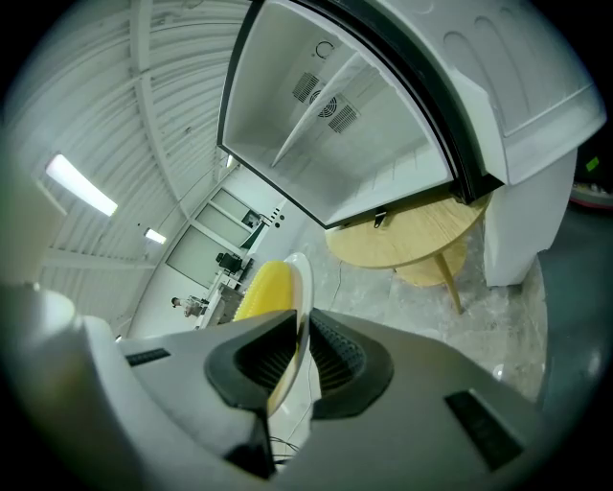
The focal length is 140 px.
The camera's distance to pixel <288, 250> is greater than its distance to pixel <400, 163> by 2.48 m.
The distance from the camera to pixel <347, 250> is 0.40 m.
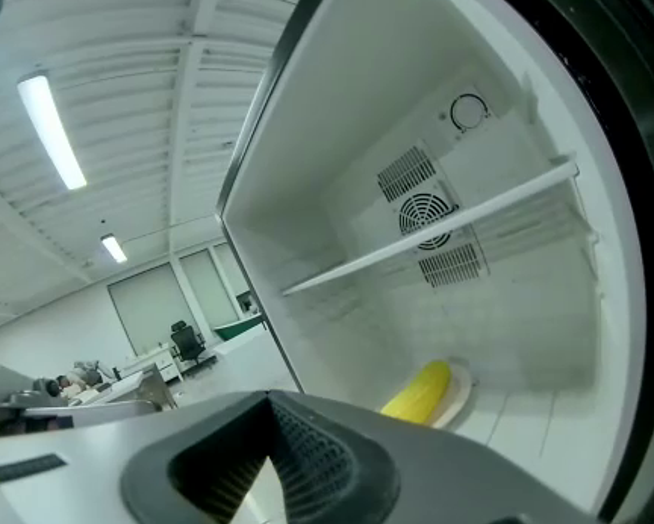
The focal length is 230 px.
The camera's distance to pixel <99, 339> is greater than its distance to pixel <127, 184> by 0.79 m.
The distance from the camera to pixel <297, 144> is 0.25 m.
